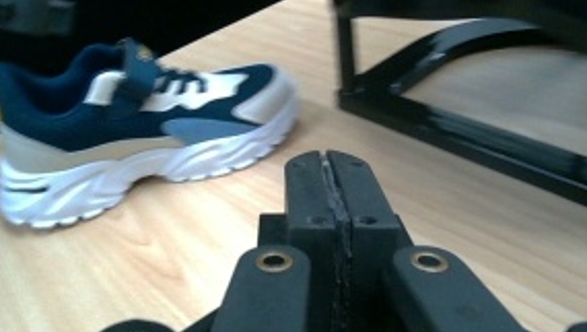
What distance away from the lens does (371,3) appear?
0.27 metres

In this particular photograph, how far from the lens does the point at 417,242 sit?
9.80 inches

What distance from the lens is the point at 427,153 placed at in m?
0.31

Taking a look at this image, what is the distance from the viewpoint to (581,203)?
0.25 meters

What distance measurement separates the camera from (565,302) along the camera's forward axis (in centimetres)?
20.9

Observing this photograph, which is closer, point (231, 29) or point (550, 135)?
point (550, 135)

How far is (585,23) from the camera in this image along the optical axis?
20.2 centimetres

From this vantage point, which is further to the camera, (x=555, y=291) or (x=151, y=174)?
(x=151, y=174)

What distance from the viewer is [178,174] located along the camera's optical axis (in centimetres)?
31.9

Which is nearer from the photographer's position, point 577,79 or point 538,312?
point 538,312

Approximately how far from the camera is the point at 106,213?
0.31m

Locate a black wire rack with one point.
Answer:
[518, 151]

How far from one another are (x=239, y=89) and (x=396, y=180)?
127 mm

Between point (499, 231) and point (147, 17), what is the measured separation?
39.91 inches

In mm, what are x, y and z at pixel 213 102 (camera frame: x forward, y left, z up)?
(308, 56, 44)

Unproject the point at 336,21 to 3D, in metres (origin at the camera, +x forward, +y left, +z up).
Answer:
(0.328, -0.031, 0.106)

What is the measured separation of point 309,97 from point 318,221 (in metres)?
0.32

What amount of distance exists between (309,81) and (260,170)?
0.431ft
